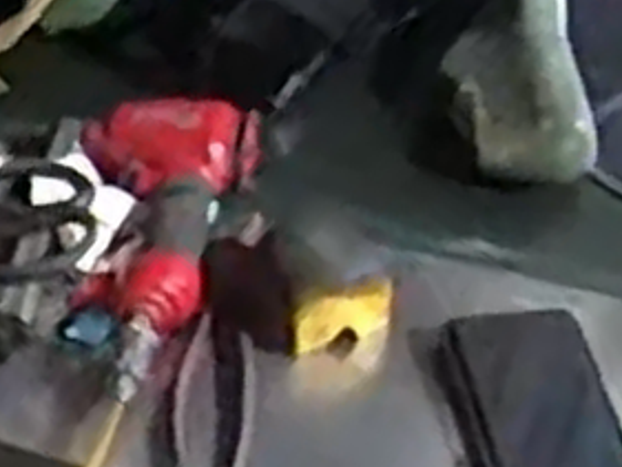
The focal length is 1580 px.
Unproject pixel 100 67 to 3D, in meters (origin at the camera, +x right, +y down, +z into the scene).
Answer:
(-0.156, -0.123, 1.159)

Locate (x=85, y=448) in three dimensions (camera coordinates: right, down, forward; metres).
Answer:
(-0.125, 0.119, 0.869)

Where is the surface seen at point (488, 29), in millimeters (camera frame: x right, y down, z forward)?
(117, -136, 1066)

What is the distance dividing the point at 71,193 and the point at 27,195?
3.7cm

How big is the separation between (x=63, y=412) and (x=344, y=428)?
158mm

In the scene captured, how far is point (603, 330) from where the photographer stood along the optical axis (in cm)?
93.7

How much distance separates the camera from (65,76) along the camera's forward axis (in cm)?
115.3

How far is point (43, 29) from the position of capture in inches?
45.29

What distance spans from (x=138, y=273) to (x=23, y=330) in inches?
2.98

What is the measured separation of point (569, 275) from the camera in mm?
1036

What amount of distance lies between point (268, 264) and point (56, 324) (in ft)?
0.43

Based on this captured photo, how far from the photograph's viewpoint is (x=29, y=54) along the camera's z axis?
1143mm

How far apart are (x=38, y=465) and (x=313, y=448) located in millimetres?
153

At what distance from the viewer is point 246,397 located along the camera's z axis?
2.944ft

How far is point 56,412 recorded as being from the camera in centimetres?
88.1

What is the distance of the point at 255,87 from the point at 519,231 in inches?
7.90

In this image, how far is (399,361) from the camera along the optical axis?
93.1cm

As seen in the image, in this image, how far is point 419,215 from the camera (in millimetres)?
1057
